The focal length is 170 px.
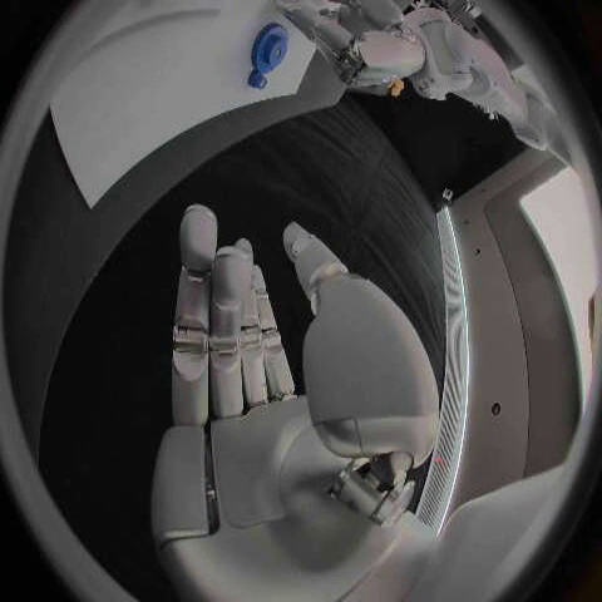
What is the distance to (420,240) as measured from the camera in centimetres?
147.4

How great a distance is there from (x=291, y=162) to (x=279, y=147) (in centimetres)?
11.3

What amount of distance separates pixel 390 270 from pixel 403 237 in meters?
0.454

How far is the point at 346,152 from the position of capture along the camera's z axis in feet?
3.859

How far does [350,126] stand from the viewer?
54.94 inches

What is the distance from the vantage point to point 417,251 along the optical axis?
134.8 centimetres

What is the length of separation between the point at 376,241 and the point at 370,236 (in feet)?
0.206

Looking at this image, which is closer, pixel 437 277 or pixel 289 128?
pixel 289 128

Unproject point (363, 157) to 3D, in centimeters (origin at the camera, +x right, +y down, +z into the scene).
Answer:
(63.7, -107.7, 129.7)

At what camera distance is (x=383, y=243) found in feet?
3.510

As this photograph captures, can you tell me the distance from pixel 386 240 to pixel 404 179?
52.56 inches

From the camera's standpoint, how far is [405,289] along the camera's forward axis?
3.563ft

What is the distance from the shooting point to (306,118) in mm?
1056

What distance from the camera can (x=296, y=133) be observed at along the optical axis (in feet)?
3.109

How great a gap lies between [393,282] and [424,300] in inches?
19.81

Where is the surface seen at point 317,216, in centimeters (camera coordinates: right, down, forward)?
(11.9, -35.5, 84.5)

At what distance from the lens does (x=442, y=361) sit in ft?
3.866

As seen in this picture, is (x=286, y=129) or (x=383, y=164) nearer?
(x=286, y=129)

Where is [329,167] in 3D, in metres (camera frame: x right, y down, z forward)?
(0.231, -0.728, 1.006)

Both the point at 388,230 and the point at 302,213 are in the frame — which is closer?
the point at 302,213

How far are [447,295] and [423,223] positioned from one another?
2.522ft
